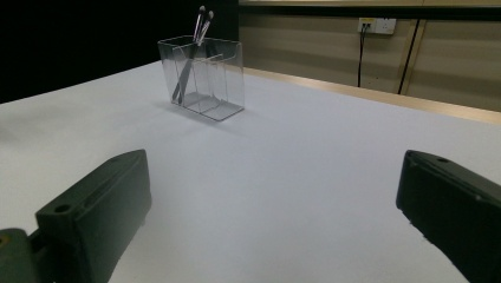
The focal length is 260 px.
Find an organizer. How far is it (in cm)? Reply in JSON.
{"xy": [203, 67], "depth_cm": 33.6}
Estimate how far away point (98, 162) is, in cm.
29.8
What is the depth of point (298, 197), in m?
0.235
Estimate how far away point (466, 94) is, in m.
1.220
